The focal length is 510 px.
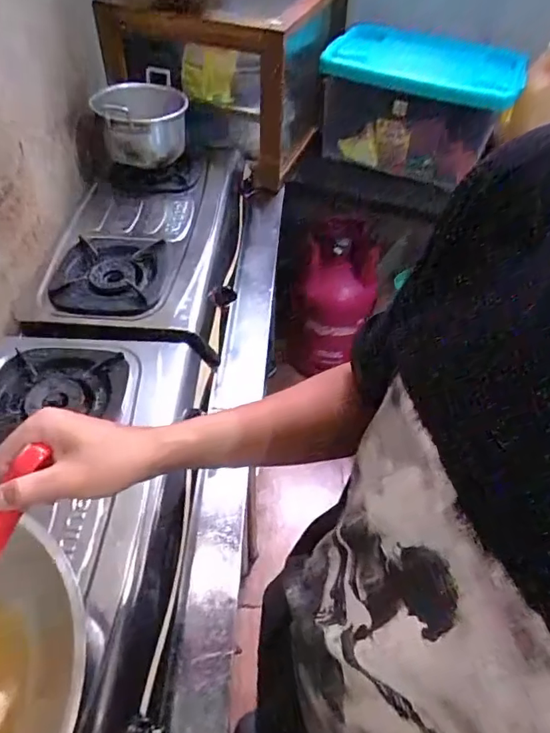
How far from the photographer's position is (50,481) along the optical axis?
0.369m

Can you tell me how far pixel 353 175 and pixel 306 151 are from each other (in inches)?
6.29

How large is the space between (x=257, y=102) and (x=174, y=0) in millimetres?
305

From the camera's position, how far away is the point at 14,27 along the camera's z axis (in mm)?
1020

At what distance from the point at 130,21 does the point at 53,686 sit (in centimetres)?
132.3

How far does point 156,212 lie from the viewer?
115.6 centimetres

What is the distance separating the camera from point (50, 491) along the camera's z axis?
1.223 ft

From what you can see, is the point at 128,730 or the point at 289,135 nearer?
the point at 128,730

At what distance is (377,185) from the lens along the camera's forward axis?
1564 mm

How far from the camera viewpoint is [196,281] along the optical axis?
1.033 m

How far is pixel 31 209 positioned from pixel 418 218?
3.627ft

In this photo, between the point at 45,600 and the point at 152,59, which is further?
the point at 152,59

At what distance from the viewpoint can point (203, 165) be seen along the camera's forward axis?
4.139 ft

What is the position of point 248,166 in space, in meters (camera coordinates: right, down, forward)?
(-0.073, -0.559, 1.412)

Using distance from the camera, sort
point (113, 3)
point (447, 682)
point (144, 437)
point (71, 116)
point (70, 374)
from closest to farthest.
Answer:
point (447, 682) → point (144, 437) → point (70, 374) → point (113, 3) → point (71, 116)

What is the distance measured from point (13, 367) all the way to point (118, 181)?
0.511 m

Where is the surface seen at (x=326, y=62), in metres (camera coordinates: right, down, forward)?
(0.143, -0.843, 1.400)

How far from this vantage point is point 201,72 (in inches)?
51.62

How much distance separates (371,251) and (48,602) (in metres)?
1.409

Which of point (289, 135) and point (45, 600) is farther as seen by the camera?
point (289, 135)

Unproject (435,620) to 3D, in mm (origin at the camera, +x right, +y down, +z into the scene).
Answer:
(84, 133, 264)

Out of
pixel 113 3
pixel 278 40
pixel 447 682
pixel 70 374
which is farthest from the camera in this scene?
pixel 278 40

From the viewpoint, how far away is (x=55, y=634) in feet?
1.724
